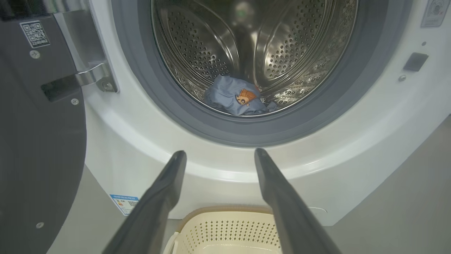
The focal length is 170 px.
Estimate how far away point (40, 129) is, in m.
0.150
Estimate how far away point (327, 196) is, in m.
0.354
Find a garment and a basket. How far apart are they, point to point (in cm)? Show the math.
Garment: pixel (232, 94), depth ~ 32.6 cm
Basket: pixel (220, 229), depth ~ 39.8 cm
Difference in the image plane ~ 30.4 cm
Depth difference = 39.8 - 32.6 = 7.2 cm
Total distance = sqrt(difference in the image plane**2 + depth difference**2) = sqrt(30.4**2 + 7.2**2) = 31.2 cm
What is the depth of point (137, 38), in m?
0.186
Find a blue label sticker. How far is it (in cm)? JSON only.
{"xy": [125, 202], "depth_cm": 38.7}
